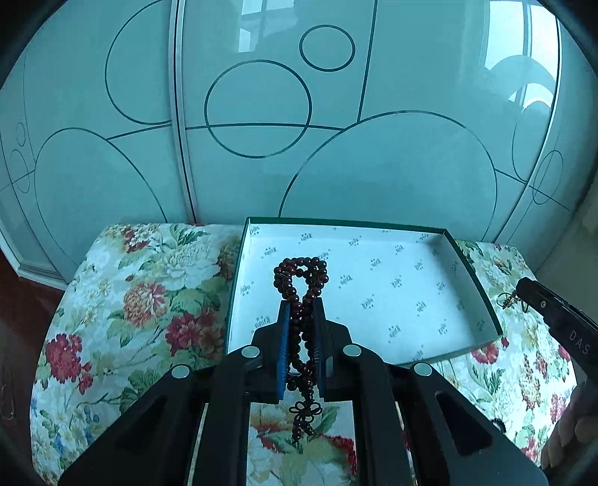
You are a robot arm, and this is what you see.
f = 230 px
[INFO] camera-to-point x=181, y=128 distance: 10.6 inches
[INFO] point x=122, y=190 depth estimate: 12.9 inches
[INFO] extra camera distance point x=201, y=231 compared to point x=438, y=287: 1.7 inches
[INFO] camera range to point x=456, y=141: 11.4 inches
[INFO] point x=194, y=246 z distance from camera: 12.3 inches
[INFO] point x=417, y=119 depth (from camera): 10.7 inches
